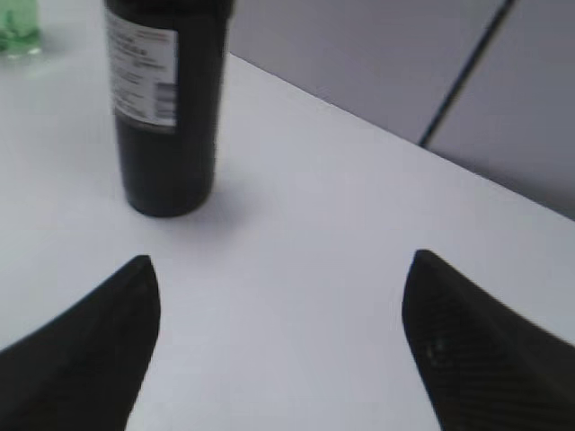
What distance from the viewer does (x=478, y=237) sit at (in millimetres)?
312

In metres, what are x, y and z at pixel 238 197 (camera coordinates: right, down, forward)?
(-0.035, -0.001, 0.303)

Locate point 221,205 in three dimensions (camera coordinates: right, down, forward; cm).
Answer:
(-4.6, 0.4, 29.5)

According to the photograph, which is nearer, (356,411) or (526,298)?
(356,411)

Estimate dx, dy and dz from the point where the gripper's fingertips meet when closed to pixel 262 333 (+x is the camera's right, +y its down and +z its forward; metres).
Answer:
(-0.013, 0.047, 0.118)

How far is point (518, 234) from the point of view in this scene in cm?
32.1

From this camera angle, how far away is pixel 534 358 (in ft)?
0.242

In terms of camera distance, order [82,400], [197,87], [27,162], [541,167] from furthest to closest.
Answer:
[541,167]
[27,162]
[197,87]
[82,400]

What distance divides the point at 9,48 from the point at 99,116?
11.1cm

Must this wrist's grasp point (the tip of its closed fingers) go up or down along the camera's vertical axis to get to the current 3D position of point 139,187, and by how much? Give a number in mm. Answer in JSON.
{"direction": "up", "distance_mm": 32}

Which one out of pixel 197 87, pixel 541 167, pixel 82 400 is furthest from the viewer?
pixel 541 167

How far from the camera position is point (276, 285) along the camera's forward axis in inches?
10.26

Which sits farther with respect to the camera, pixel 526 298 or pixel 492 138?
pixel 492 138

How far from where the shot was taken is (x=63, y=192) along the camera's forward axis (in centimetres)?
28.1

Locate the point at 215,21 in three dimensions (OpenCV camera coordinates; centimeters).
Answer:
(-3.2, -7.7, 19.1)

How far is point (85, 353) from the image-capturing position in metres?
0.076

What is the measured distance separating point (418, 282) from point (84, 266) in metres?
0.202

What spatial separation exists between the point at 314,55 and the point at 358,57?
4.3 centimetres

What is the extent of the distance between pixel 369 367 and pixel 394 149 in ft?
0.624

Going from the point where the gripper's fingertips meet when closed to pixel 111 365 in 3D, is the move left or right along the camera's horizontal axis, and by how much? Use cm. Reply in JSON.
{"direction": "left", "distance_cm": 3.4}

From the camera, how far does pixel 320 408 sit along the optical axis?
21.9 centimetres

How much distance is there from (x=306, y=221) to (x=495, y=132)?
6.85 inches

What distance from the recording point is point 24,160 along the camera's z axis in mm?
294

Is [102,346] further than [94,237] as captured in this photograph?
No

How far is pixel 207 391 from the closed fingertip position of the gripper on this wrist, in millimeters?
122

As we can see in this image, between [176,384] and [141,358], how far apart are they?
123 mm

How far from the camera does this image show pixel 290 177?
32.4 centimetres
